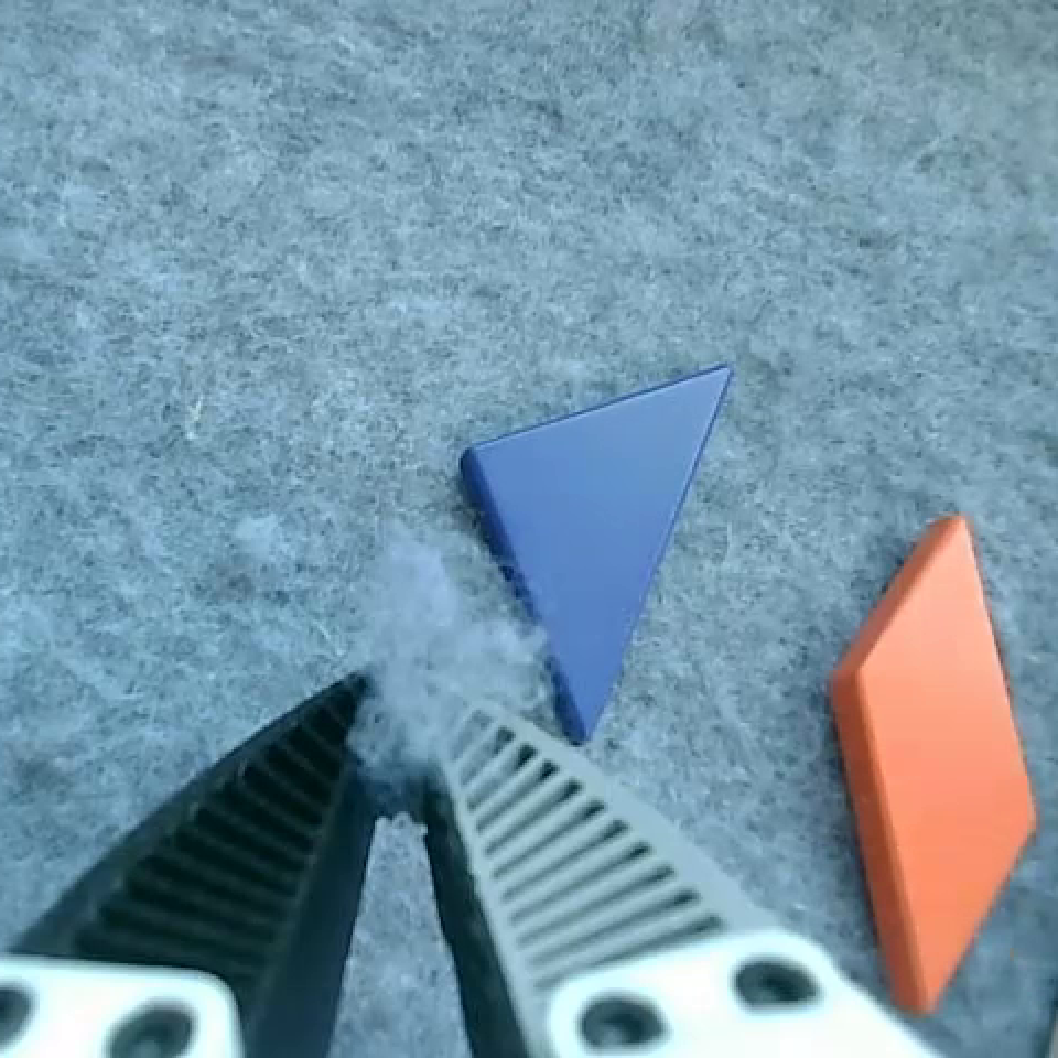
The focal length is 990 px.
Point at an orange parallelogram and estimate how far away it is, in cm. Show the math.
Pixel: (931, 748)
Edges: (847, 783), (1020, 748)
Size in the image = √((1020 - 847)² + (783 - 748)²) = 177 px
True size ≈ 2.6 cm
Depth = focal length × true size / size in the image = 990 × 2.6 / 177 = 14.5 cm
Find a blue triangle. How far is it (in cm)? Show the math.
Pixel: (578, 494)
Edges: (466, 484), (660, 557)
Size in the image = √((660 - 466)² + (557 - 484)²) = 207 px
True size ≈ 3.0 cm
Depth = focal length × true size / size in the image = 990 × 3.0 / 207 = 14.3 cm
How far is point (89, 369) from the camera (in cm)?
14.9
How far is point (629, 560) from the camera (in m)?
0.14
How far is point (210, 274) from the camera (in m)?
0.15
